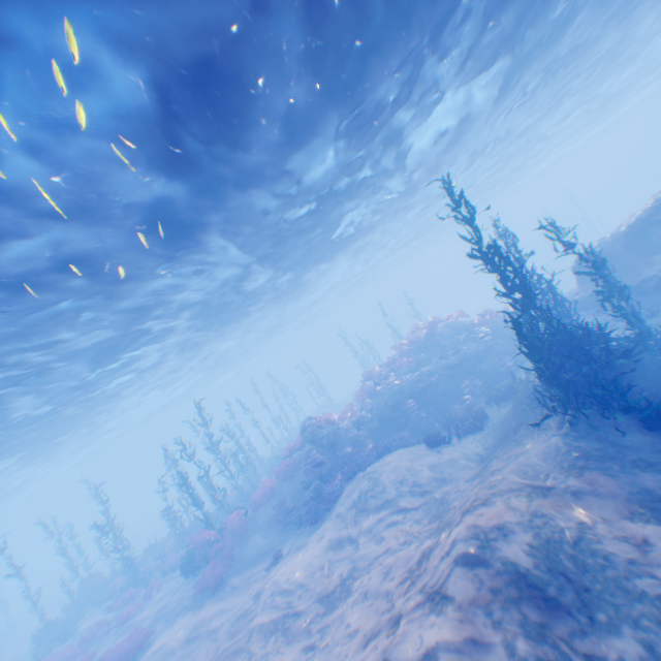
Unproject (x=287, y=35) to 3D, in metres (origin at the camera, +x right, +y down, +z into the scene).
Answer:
(-0.95, -6.54, 7.33)

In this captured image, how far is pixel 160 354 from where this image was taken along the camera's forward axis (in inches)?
948

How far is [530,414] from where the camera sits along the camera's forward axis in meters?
9.49

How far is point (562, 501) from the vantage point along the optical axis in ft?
18.3

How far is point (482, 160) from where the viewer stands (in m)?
26.4

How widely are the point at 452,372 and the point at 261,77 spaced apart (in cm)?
1690

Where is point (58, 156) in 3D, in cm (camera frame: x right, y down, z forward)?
(-564, -361, 685)

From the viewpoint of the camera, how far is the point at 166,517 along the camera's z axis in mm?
25594

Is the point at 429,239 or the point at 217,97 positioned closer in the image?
the point at 217,97

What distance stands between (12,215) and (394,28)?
1055 cm

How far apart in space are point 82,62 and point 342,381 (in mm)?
62934

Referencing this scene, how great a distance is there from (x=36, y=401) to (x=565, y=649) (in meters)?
24.1

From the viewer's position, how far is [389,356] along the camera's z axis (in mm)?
23844

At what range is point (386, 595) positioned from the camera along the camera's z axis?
6.76 metres

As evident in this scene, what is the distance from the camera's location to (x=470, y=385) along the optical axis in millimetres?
18172

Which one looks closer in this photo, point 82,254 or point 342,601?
point 342,601

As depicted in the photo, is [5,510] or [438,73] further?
[5,510]

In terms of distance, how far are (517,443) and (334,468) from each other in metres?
9.16

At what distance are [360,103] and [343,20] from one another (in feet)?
10.8

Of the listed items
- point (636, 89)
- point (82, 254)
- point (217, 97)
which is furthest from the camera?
point (636, 89)

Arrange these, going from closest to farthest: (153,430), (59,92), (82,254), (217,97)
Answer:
(59,92) < (217,97) < (82,254) < (153,430)

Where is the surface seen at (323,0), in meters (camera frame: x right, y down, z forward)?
(-0.14, -7.06, 7.07)

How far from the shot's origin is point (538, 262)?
5847 centimetres
